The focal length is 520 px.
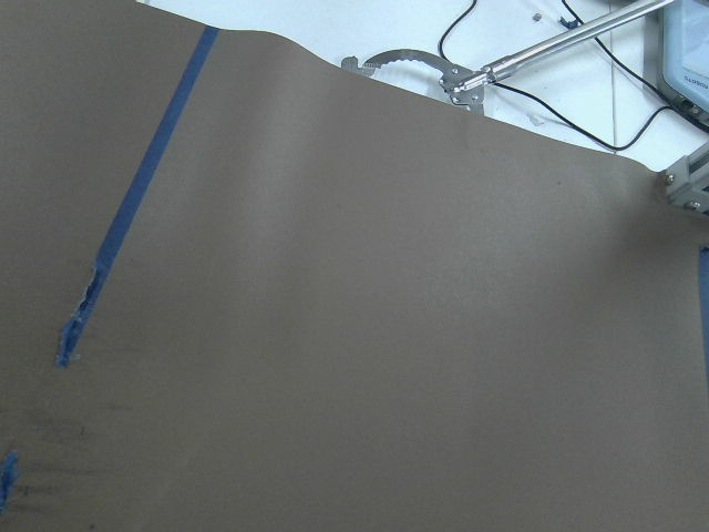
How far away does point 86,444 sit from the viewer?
10.05 inches

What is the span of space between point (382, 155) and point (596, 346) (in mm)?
193

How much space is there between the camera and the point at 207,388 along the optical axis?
0.28 m

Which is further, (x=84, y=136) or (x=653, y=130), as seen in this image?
(x=653, y=130)

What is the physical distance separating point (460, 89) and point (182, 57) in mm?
280

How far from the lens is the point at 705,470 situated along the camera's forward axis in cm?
32.2

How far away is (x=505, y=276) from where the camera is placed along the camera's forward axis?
347 millimetres

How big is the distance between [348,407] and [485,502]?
0.303 ft

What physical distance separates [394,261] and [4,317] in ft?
0.73

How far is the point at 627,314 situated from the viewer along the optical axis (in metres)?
0.36

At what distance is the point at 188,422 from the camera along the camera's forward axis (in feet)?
0.88

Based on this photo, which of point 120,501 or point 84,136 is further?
point 84,136

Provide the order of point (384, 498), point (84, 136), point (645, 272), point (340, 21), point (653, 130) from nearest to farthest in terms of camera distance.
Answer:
point (384, 498) → point (84, 136) → point (645, 272) → point (340, 21) → point (653, 130)

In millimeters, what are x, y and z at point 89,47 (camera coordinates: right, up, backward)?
(-179, 150, -346)

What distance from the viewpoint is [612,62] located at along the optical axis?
2.040 feet

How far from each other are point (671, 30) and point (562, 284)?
18.88 inches

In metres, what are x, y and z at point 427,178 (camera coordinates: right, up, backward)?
(0.051, 0.063, -0.363)

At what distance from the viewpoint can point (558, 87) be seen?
0.58 metres

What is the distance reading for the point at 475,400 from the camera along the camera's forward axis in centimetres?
30.8

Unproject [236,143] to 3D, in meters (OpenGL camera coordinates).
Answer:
(-0.078, 0.083, -0.341)

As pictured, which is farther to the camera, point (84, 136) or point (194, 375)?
point (84, 136)

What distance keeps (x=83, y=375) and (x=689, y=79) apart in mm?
682

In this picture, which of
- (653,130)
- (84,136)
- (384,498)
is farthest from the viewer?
(653,130)
